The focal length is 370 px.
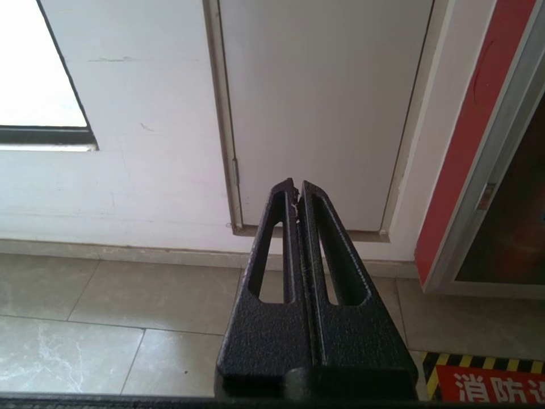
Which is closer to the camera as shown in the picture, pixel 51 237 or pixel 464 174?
pixel 464 174

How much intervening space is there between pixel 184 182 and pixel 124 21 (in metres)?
0.49

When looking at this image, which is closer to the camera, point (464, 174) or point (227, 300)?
point (464, 174)

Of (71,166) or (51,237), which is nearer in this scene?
(71,166)

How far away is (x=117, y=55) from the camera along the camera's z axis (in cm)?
95.2

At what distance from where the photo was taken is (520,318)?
1.25m

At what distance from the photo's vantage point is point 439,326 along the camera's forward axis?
4.060 feet

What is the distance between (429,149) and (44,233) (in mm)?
1426

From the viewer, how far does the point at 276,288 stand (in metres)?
1.38

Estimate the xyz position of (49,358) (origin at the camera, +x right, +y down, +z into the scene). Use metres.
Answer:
(-0.736, 0.507, 1.178)

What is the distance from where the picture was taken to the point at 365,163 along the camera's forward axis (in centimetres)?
113.8

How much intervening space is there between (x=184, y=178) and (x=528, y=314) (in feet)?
4.10

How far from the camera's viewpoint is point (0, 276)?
4.659 ft

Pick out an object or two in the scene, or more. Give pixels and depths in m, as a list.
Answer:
- floor tiles (42,318): 1.282 m

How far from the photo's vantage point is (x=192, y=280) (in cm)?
139.2

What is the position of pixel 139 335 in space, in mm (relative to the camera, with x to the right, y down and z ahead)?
(-455, 446, 1236)

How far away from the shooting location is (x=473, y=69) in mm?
896

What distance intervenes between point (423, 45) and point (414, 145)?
267 millimetres
